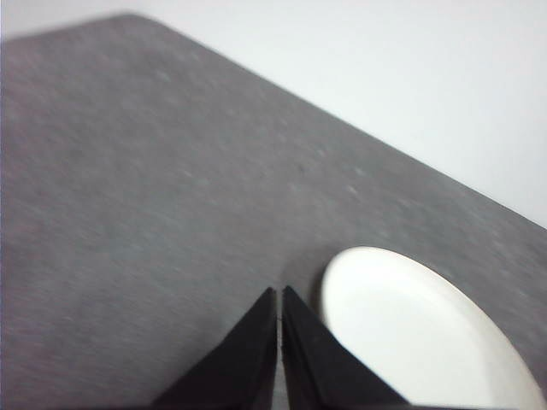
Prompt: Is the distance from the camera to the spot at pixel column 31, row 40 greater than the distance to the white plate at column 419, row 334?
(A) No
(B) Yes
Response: B

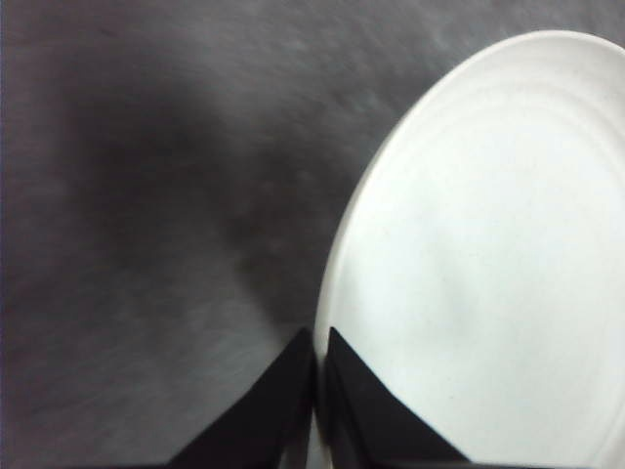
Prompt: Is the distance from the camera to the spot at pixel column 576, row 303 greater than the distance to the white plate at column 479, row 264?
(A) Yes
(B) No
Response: A

